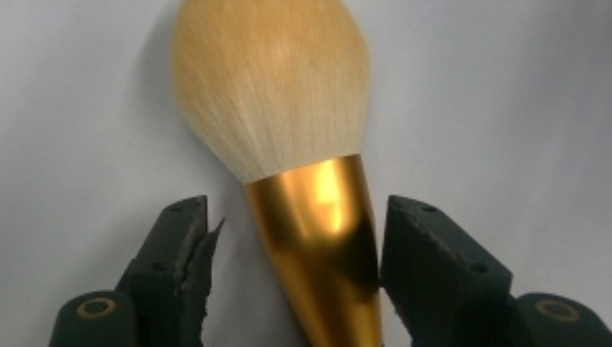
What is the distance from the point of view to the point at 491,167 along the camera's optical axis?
137 millimetres

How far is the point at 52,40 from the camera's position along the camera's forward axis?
11.1cm

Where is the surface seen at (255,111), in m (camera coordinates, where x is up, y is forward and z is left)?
(0.011, 0.082, 0.009)

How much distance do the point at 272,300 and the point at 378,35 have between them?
0.267 feet

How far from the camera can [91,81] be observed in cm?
11.2

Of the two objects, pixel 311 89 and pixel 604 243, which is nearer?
pixel 311 89

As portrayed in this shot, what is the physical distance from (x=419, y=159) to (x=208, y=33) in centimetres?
7.4

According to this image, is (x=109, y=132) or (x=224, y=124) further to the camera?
(x=109, y=132)

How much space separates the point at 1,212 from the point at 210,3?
0.074m

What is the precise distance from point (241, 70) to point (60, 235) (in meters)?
0.065

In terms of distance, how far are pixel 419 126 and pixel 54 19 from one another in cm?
10.4

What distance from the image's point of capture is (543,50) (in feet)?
0.481

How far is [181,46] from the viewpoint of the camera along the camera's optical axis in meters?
0.084

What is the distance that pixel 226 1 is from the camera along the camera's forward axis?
0.082 m

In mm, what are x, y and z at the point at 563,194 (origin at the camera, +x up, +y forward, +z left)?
(-6, 141, -76)

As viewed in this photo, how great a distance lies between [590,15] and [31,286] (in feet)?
0.594

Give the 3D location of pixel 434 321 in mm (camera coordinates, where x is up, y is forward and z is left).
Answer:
(-25, 77, -22)

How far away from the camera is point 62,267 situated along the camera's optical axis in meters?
0.104

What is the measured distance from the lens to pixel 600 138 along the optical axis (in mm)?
147

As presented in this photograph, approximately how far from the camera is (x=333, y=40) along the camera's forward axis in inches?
3.38

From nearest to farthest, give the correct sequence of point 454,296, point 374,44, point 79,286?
point 454,296 → point 79,286 → point 374,44

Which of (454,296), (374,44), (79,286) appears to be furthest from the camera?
(374,44)
